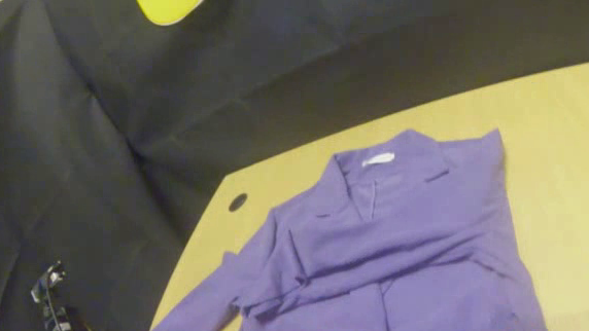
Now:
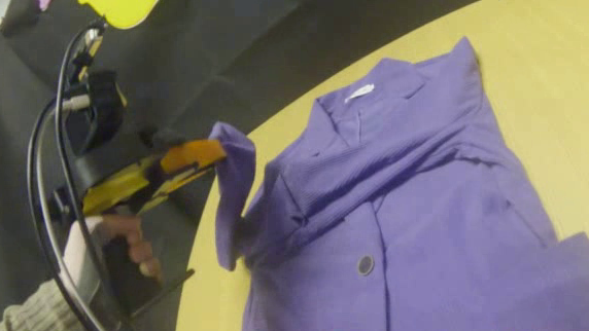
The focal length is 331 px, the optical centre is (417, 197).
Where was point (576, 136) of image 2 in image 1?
[582, 256]
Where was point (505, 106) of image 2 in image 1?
[522, 211]
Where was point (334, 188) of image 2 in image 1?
[344, 262]
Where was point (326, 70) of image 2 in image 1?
[347, 121]
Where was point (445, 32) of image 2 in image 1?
[474, 109]
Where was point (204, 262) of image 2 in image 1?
[187, 287]
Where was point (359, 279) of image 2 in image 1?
out of view
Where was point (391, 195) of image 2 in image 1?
[400, 281]
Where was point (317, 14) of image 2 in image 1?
[353, 63]
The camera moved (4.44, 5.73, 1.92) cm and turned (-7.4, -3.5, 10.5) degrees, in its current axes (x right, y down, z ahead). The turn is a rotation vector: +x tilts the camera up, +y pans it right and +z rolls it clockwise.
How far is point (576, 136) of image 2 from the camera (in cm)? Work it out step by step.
Match in image 1: (582, 256)
Lens distortion: too large to triangulate
Depth by eye ≈ 26.3 cm
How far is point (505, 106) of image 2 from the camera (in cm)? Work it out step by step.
Match in image 1: (522, 211)
Lens distortion: too large to triangulate
Depth by eye ≈ 32.9 cm
